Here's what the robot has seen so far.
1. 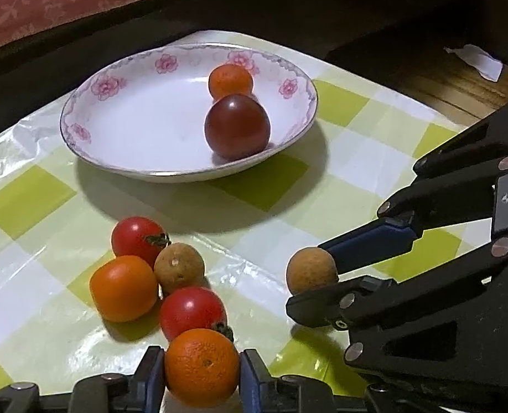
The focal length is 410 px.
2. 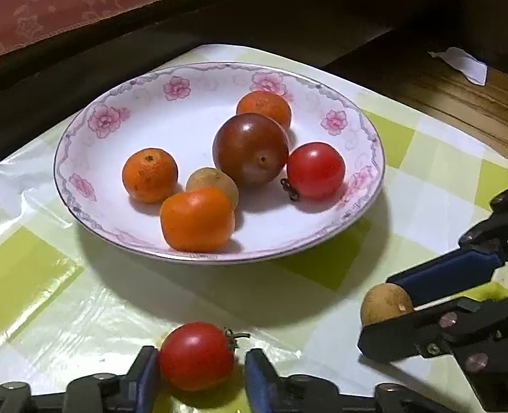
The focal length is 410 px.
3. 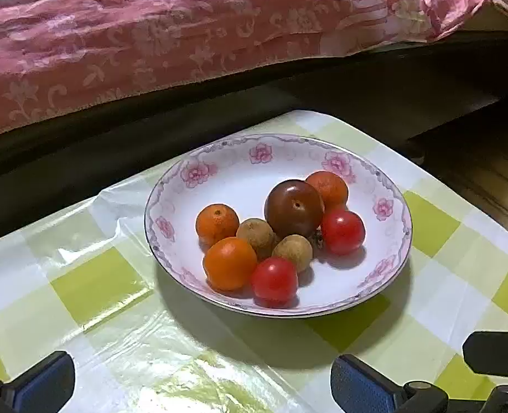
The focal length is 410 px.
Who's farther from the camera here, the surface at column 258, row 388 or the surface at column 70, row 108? the surface at column 70, row 108
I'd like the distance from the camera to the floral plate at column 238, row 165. about 33.7cm
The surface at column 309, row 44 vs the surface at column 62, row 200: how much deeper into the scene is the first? about 9.5cm
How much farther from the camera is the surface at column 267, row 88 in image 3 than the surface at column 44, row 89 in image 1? 7.9cm
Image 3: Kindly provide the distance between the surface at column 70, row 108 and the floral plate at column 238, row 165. about 14.4cm
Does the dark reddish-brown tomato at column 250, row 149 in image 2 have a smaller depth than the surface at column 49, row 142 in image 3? yes
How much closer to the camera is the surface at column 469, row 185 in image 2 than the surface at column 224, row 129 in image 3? 13.8cm
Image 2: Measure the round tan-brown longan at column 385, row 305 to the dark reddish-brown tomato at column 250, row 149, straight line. about 10.0cm
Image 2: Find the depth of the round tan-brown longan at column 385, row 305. about 15.8cm
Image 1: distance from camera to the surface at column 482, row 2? about 111.4cm
